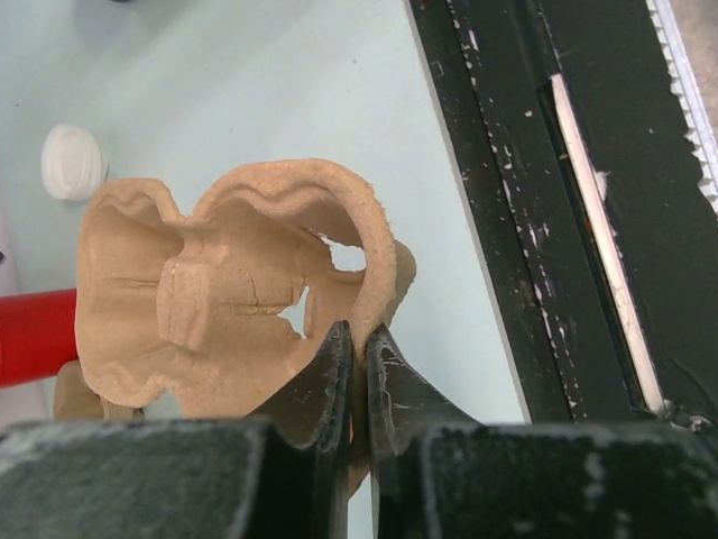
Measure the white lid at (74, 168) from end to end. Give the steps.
True size ≈ 9.1 cm
Edge pixels: (74, 126), (74, 200)
Size in pixels = 200 - 126 = 74 px
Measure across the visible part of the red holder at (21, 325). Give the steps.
True size ≈ 9.6 cm
Edge pixels: (15, 296), (28, 380)
Size in pixels = sqrt((28 - 15)^2 + (380 - 296)^2) = 85 px
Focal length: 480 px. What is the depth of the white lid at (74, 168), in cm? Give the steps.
Distance = focal length * true size / size in pixels = 480 * 9.1 / 74 = 59.0 cm
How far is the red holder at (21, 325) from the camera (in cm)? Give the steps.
Distance = focal length * true size / size in pixels = 480 * 9.6 / 85 = 54.2 cm
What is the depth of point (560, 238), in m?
0.34
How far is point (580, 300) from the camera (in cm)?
33.6
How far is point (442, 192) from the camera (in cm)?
38.4
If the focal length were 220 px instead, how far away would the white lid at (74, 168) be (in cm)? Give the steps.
Distance = focal length * true size / size in pixels = 220 * 9.1 / 74 = 27.1 cm
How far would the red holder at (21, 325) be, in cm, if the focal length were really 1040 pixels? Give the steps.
Distance = focal length * true size / size in pixels = 1040 * 9.6 / 85 = 117.5 cm
